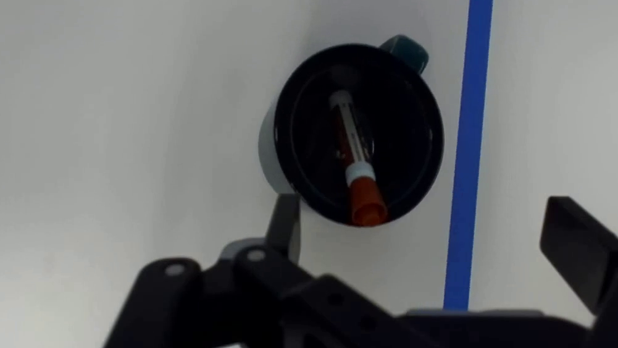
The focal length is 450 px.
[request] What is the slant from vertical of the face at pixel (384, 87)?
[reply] 8 degrees
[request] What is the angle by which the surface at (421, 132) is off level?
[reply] 85 degrees
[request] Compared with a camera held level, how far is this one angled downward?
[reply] 75 degrees
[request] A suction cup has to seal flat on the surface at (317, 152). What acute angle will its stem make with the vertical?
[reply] 3 degrees
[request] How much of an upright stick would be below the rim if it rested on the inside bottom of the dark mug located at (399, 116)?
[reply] 77 mm
